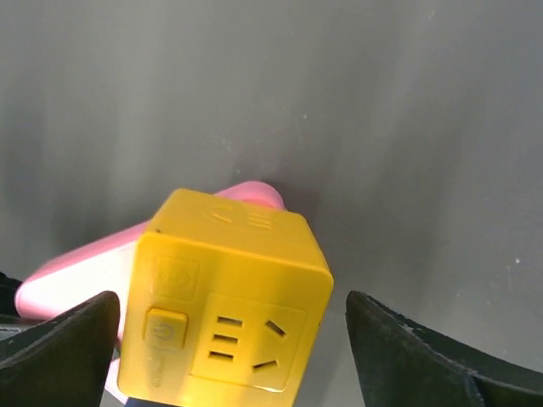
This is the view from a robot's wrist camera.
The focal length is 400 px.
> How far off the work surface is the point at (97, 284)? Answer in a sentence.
The point at (97, 284) is 2 in above the work surface.
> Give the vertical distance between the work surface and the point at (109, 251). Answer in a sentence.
The point at (109, 251) is 2 in above the work surface.
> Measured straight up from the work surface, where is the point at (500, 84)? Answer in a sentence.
Measured up from the work surface, the point at (500, 84) is at 0 in.
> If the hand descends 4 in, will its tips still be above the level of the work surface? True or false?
False
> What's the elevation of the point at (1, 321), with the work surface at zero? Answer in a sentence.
Measured up from the work surface, the point at (1, 321) is at 3 in.
